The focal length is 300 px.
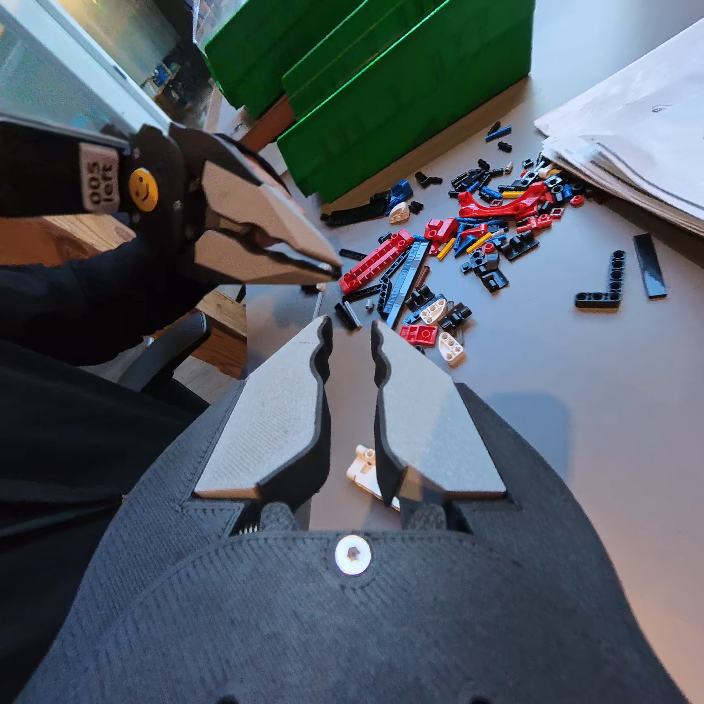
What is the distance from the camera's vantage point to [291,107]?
0.493 metres

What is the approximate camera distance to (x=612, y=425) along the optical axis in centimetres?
16.2

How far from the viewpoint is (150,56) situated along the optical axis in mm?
4259

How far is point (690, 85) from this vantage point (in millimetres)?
215

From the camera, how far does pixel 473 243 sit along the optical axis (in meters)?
0.258

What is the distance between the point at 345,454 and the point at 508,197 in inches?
10.41

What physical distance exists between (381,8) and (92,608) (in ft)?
2.021

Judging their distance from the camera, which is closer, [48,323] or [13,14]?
[48,323]

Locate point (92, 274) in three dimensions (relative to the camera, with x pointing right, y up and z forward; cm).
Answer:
(-30.7, 9.2, 35.0)

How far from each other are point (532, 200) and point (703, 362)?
0.517ft

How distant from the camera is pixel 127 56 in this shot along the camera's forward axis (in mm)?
4045

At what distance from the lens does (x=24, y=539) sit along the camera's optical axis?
0.752ft

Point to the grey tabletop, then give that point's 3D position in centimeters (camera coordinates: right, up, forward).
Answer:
(571,381), at (13.4, -1.8, 18.1)

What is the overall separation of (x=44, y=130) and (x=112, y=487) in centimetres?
30.1

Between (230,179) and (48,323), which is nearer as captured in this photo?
(230,179)

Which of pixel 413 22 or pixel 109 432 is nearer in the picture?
pixel 109 432

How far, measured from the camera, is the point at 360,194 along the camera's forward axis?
391mm

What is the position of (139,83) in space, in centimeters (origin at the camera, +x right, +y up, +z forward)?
(-302.7, 382.5, 420.1)
